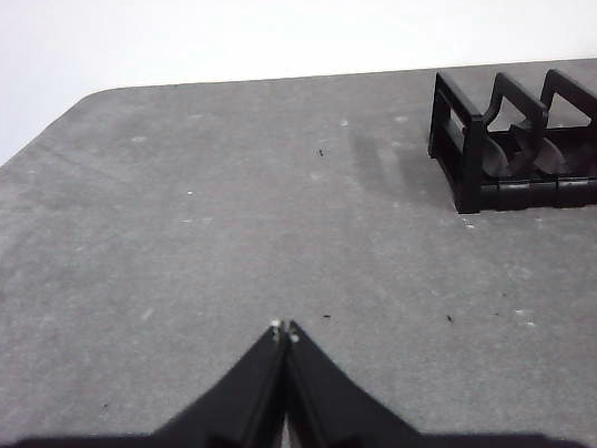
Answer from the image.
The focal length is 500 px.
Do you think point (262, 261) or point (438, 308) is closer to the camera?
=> point (438, 308)
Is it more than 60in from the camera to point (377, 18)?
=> no
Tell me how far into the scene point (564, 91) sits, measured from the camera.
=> ~17.3in
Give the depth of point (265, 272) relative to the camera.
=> ~13.9in
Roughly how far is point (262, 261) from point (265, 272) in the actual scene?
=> ~0.6in
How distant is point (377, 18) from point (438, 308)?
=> ~21.4in
